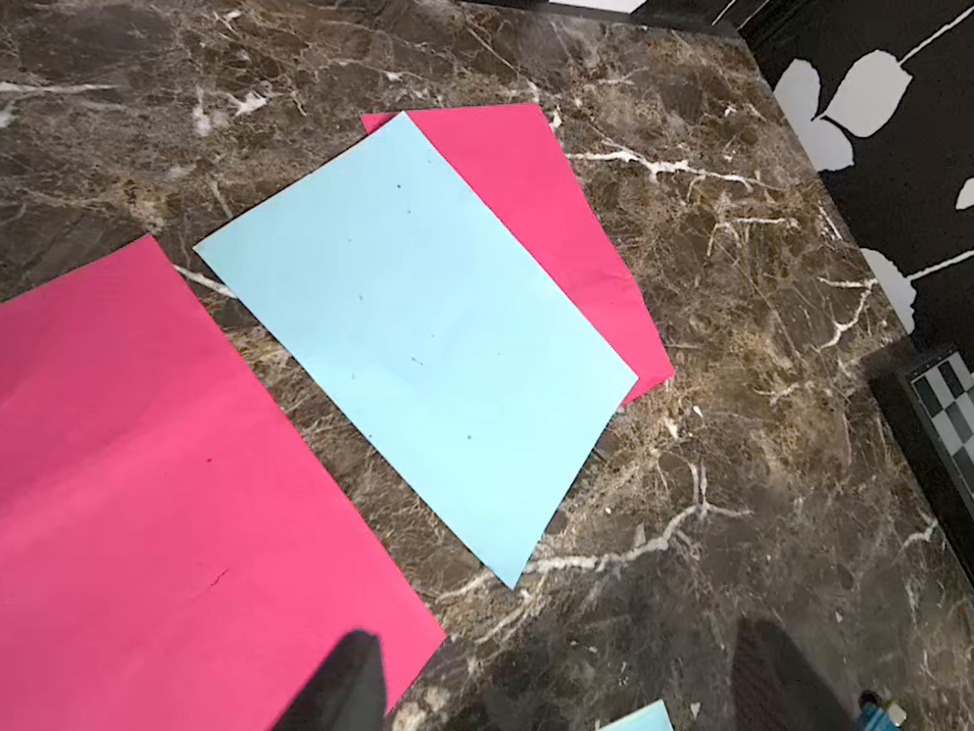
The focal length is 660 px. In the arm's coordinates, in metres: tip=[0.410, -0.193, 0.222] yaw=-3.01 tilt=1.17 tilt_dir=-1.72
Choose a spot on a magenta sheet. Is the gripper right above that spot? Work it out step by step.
Magenta sheet: at (34, 519)
Where the gripper would land: (236, 726)
Gap right in the image ≈ -0.082 m
Gap up in the image ≈ 0.054 m
Image right, in the arm's axes = (cos(yaw), sin(yaw)) = (cos(-3.01), sin(-3.01)) = (-0.991, -0.131)
Image up, in the arm's axes = (-sin(yaw), cos(yaw)) = (0.131, -0.991)
Move = gap right · image right + gap up · image up = -0.082 · (-0.991, -0.131) + 0.054 · (0.131, -0.991) = (0.088, -0.043) m
New position = tip + move = (0.410, -0.193) + (0.088, -0.043) = (0.498, -0.236) m
Distance to move = √(0.088² + (-0.043)²) = 0.098 m
Lined up (within 0.02 m)? 0.098 ≥ 0.02, so no
